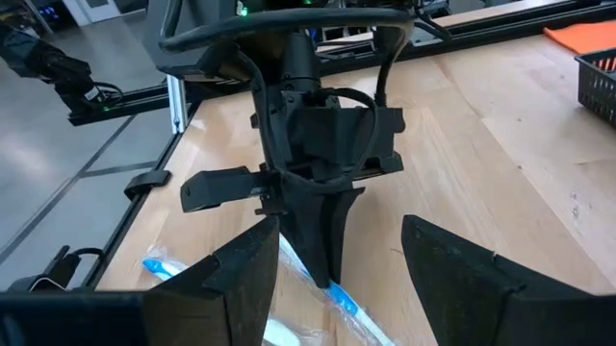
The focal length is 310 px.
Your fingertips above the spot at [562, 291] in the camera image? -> yes
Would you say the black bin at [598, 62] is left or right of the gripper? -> right
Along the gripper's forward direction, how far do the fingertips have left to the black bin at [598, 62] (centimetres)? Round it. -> 26 cm
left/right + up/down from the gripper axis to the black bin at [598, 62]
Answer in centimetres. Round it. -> right by 30 cm, then up by 5 cm
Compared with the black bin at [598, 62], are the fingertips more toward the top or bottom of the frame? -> bottom
